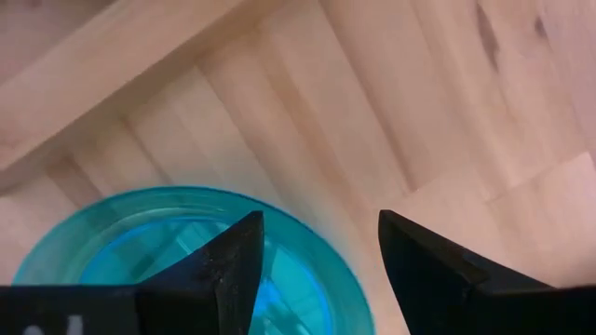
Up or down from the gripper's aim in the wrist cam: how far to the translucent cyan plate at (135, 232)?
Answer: 1.7 centimetres down
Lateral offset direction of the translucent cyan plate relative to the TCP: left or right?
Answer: Left
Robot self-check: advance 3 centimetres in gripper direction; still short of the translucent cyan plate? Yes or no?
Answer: No
